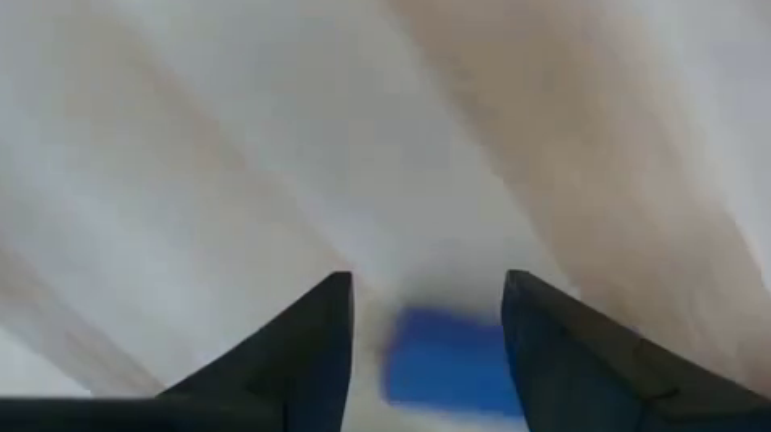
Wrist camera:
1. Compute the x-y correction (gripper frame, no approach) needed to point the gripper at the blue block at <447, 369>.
Right 0.9 cm, down 4.5 cm.
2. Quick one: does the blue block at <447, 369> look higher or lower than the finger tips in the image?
Lower.
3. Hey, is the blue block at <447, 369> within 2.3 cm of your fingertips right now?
No.
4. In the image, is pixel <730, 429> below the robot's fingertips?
Yes.
